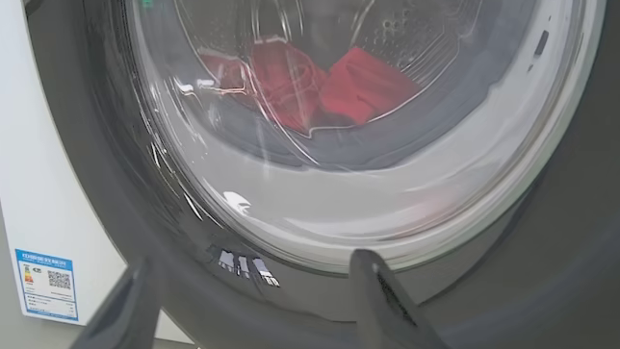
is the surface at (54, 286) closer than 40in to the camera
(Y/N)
Y

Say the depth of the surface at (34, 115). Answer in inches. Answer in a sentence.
The surface at (34, 115) lies at roughly 15.3in from the camera.

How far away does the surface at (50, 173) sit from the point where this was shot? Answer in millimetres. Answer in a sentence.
The range from the camera to the surface at (50, 173) is 420mm.

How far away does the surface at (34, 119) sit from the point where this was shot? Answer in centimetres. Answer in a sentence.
The distance from the camera to the surface at (34, 119) is 39.0cm.

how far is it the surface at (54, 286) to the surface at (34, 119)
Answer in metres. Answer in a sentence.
The Euclidean distance from the surface at (54, 286) to the surface at (34, 119) measures 0.208m.

